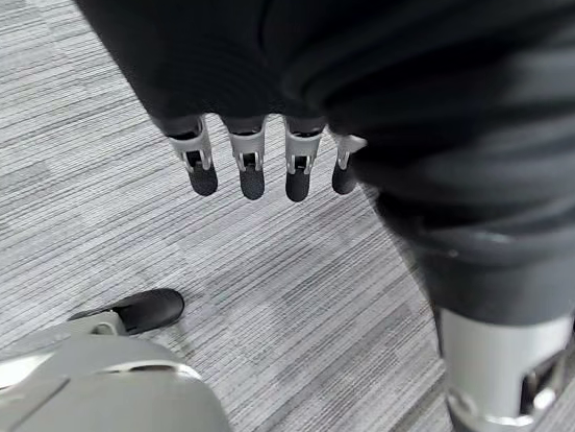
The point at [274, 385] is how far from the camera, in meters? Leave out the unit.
0.612
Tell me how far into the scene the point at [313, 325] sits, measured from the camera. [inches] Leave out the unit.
25.9
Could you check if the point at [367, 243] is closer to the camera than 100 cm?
yes
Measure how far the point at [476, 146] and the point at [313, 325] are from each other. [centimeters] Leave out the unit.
65.4
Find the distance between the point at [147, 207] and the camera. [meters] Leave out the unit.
0.605
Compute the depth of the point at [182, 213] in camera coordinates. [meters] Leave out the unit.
0.622
